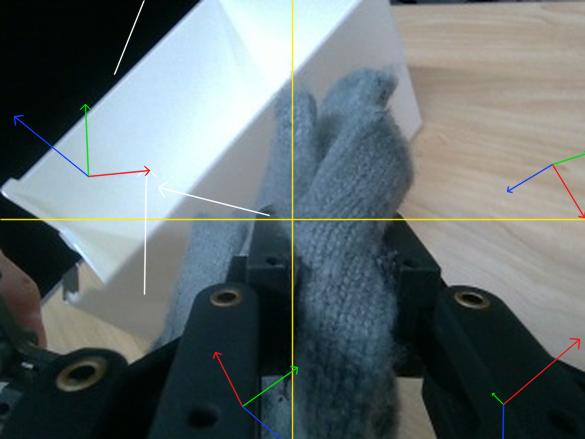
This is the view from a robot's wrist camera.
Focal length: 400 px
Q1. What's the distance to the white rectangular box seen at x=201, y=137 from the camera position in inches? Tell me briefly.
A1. Around 17.6 inches.

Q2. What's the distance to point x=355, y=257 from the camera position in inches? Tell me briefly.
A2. About 3.2 inches from the camera.

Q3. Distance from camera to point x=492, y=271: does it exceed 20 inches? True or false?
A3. false

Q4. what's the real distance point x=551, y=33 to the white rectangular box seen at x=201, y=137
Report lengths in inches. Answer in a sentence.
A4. I'd say 14.0 inches.

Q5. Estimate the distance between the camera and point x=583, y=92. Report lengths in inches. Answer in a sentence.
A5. Its depth is about 12.3 inches.

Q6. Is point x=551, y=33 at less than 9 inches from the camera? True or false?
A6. false

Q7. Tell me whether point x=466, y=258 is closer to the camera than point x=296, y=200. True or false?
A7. false

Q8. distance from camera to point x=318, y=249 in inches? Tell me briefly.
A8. Estimated at 3.2 inches.

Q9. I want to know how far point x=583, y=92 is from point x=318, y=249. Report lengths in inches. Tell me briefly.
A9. Looks like 13.3 inches.

